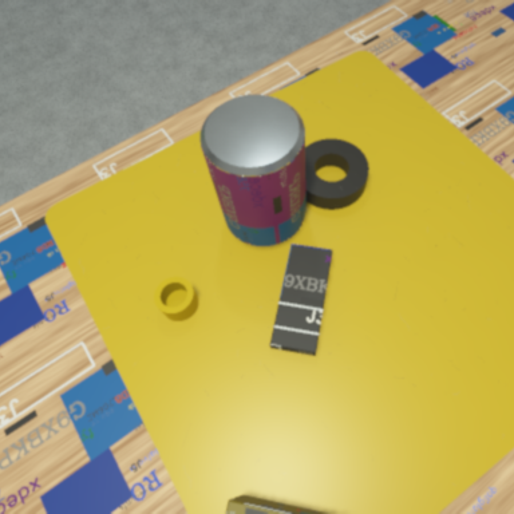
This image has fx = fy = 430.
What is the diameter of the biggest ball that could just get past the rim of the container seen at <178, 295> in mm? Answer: 21
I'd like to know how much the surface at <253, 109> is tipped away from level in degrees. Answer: 0
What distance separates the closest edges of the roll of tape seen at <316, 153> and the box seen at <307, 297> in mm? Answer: 45
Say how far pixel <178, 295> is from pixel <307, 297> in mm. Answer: 107
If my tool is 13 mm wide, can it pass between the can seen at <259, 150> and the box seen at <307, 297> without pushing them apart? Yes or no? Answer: no
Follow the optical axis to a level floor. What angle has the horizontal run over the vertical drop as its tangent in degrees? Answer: 27
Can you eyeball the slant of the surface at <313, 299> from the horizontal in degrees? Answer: 0
